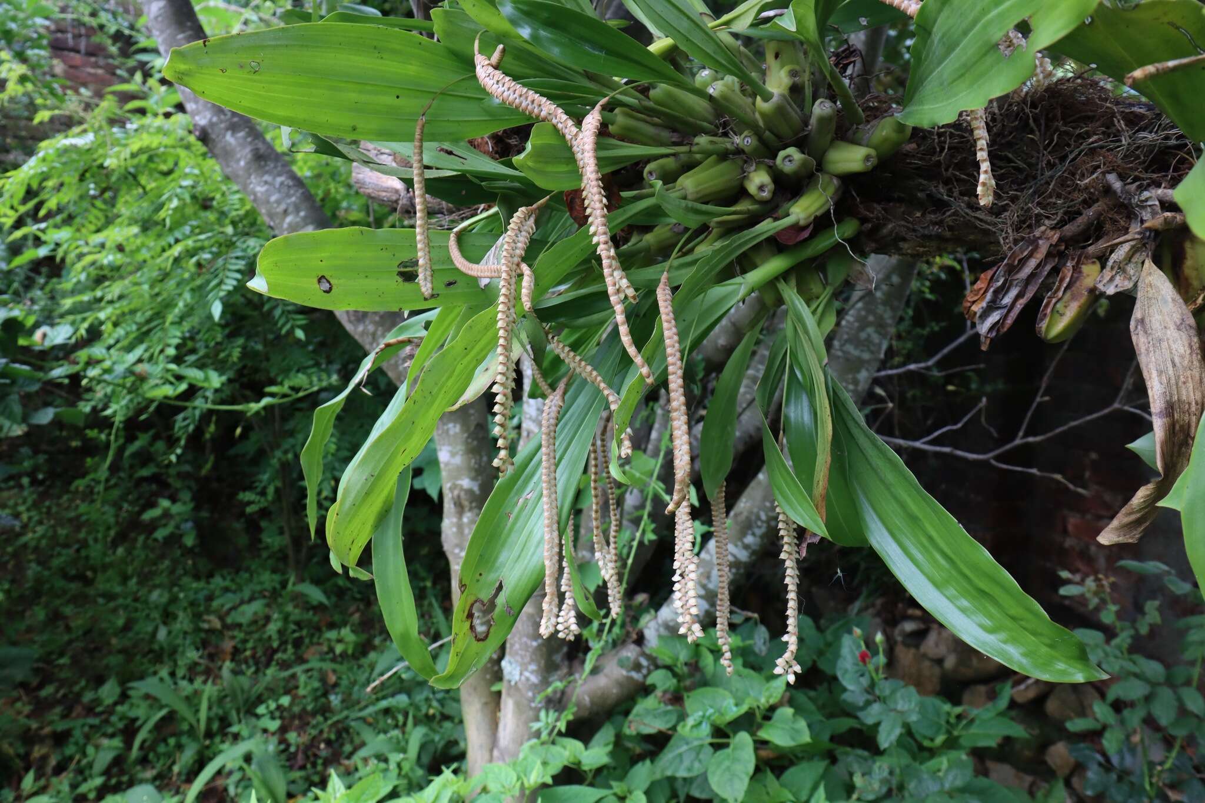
Does the broad green leaf @ (341,81) measure wider than 20 cm across? Write 1 for yes and 0 for no. Answer: 0
